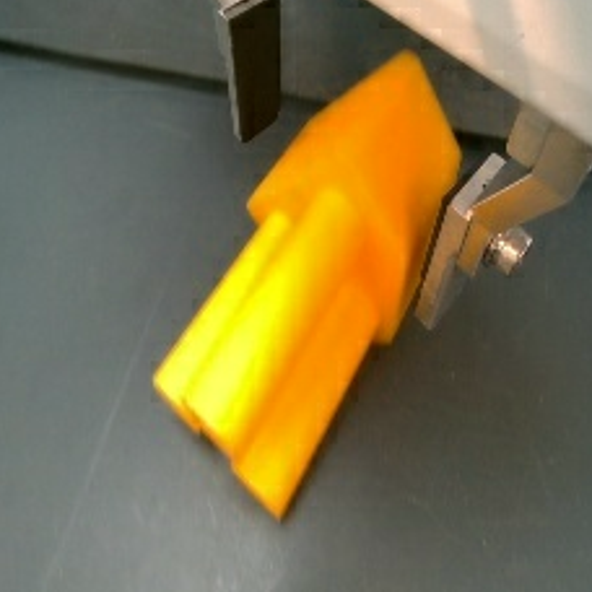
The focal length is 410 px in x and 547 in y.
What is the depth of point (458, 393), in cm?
14.8
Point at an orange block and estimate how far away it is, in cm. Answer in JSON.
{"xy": [346, 219], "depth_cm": 11.3}
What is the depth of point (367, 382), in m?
0.150
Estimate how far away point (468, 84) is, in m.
0.199
